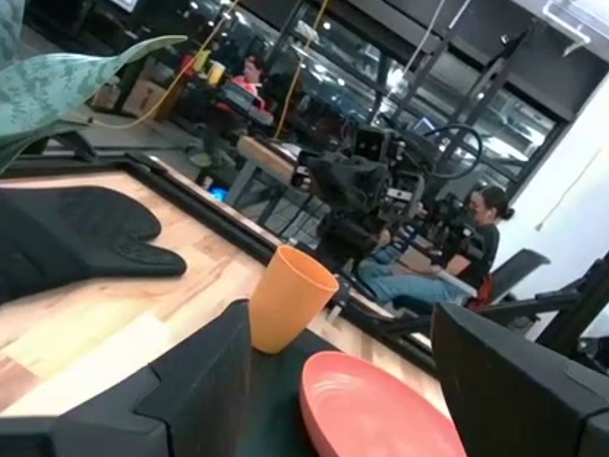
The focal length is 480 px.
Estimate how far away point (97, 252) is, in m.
0.478
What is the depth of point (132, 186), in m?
0.749
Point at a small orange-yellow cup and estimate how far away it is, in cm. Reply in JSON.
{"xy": [296, 287], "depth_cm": 48.9}
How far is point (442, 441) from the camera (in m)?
0.546
